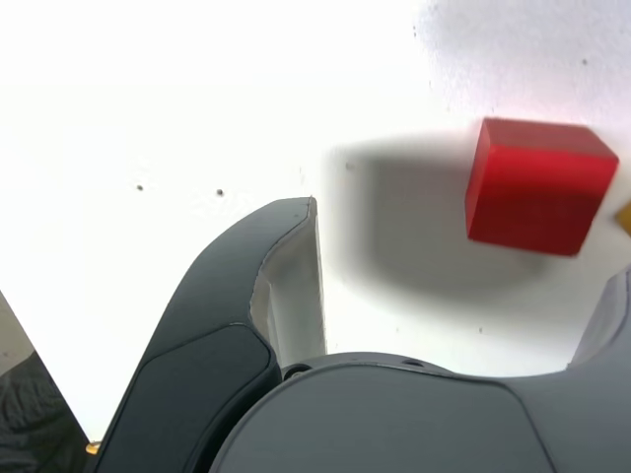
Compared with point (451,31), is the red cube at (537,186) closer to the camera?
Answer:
Yes.
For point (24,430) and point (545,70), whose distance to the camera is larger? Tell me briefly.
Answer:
It would be point (24,430).
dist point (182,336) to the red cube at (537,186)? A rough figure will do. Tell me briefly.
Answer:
Roughly 0.12 metres.
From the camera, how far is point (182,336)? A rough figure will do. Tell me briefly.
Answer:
0.07 metres from the camera.
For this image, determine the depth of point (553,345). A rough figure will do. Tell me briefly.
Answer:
It's about 0.21 metres away.
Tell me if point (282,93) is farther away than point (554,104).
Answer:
Yes.
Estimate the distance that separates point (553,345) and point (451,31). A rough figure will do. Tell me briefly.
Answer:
About 0.17 metres, straight-line.
